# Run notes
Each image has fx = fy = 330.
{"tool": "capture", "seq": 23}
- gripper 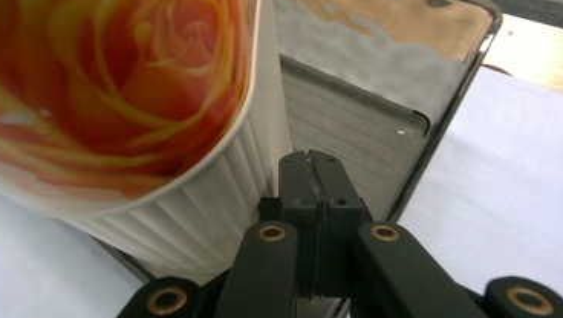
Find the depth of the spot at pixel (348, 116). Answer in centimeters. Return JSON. {"result_cm": 20.1}
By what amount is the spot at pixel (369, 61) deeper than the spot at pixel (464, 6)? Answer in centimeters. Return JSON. {"result_cm": 5.2}
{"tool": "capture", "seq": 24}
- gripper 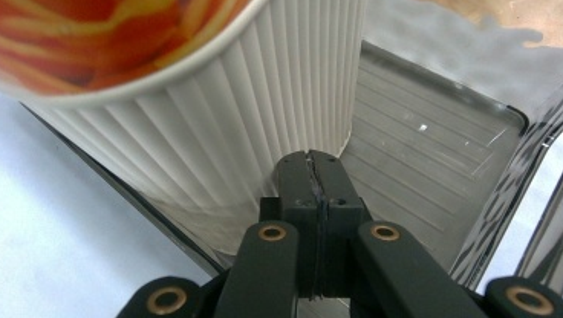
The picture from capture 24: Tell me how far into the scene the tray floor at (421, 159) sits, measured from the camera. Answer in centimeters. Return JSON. {"result_cm": 16.6}
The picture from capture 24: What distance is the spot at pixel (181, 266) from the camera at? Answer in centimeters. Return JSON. {"result_cm": 15.1}
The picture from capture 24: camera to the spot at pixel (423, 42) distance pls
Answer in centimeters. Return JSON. {"result_cm": 17.7}
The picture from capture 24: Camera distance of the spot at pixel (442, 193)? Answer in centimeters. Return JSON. {"result_cm": 15.8}
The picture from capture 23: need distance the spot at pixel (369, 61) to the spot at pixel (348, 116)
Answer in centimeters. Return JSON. {"result_cm": 3.4}
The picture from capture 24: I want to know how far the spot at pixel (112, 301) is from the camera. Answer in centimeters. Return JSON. {"result_cm": 14.8}
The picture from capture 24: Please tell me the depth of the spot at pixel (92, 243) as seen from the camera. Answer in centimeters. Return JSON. {"result_cm": 16.1}
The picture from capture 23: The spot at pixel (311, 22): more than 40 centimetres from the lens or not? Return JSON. {"result": false}
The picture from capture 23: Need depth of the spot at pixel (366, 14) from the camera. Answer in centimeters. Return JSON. {"result_cm": 16.6}
